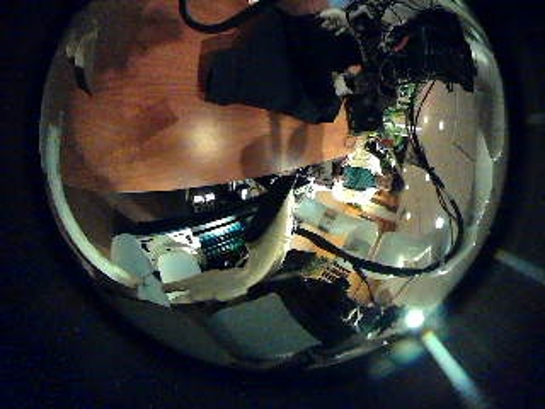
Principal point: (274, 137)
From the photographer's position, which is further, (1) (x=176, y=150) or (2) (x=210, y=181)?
(2) (x=210, y=181)

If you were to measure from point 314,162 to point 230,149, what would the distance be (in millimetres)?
296

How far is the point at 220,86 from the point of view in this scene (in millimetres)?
158

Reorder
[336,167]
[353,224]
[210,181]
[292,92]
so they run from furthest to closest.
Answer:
[336,167], [353,224], [292,92], [210,181]

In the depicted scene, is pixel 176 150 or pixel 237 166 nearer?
pixel 176 150

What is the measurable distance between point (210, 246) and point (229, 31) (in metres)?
0.453

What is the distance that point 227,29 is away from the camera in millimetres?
147

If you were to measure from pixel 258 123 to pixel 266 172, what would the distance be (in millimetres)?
106

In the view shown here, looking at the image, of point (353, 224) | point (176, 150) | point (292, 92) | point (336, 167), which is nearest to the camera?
point (176, 150)

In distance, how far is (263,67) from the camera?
0.198m

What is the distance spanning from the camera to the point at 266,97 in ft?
0.704

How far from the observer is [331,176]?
3.349 ft

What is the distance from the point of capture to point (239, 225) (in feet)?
0.985

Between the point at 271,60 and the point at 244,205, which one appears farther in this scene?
the point at 244,205

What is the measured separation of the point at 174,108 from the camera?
0.129 meters

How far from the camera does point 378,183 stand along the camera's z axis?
96.3 cm

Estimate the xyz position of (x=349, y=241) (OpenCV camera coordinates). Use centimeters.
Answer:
(22.4, 30.6, 27.7)

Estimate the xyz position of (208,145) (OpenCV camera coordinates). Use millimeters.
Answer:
(-93, 11, 170)

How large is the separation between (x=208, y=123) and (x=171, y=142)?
5.6 cm

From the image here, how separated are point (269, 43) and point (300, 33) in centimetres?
7.5

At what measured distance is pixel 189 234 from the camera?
0.648 feet

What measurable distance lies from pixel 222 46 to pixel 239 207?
35.8 centimetres

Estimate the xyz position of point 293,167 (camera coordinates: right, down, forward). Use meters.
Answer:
(0.050, 0.078, 0.329)
